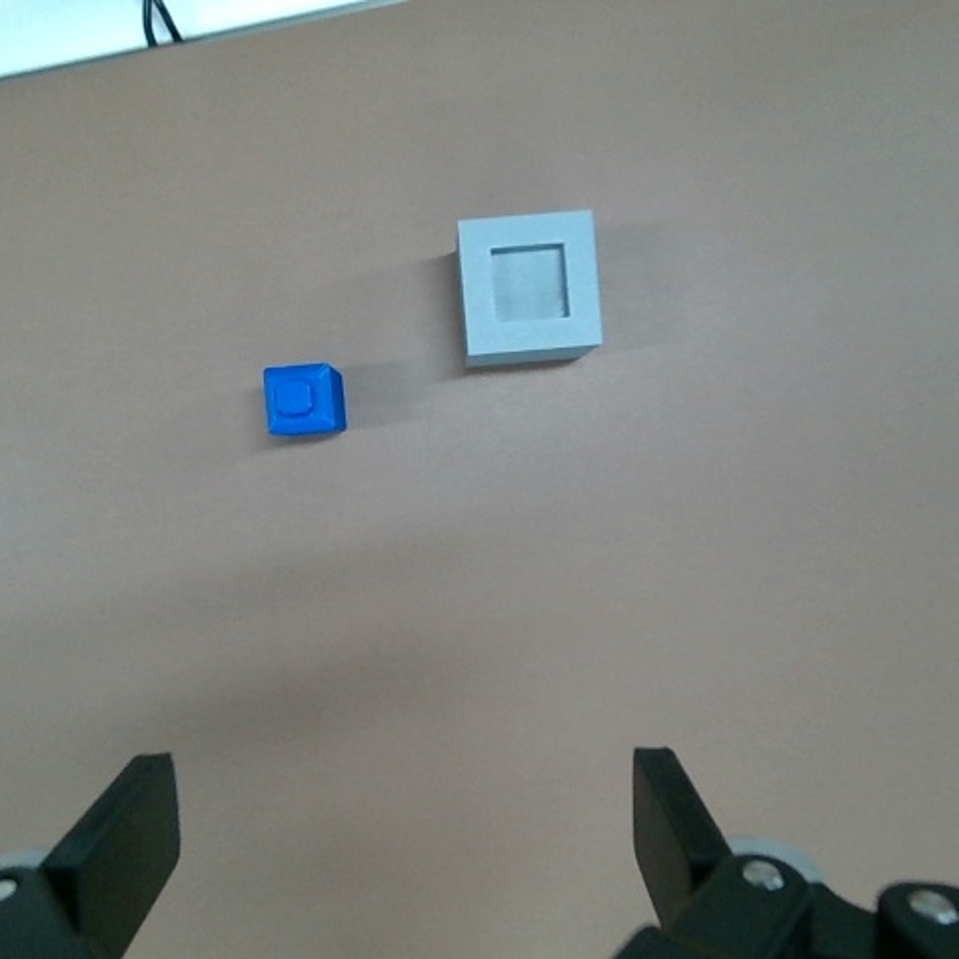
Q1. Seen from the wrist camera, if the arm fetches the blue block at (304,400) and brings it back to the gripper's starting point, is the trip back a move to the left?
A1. no

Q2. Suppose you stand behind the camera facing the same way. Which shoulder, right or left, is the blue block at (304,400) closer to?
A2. left

